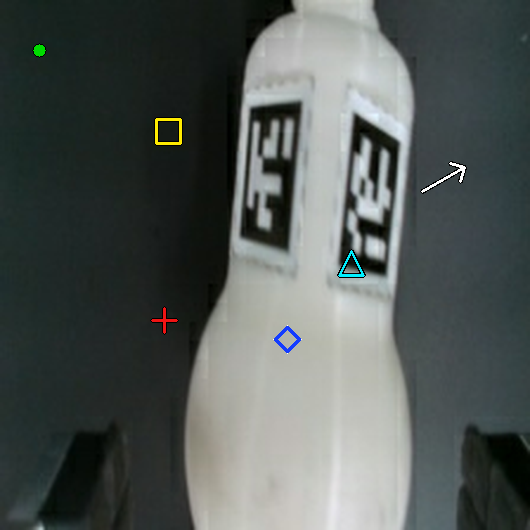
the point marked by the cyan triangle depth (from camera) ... 8.5 centimetres
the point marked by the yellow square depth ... 12.1 centimetres
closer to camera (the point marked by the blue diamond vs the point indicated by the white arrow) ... The point marked by the blue diamond
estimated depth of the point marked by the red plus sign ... 12.9 centimetres
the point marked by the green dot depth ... 11.6 centimetres
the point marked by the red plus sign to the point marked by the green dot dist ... 6.1 centimetres
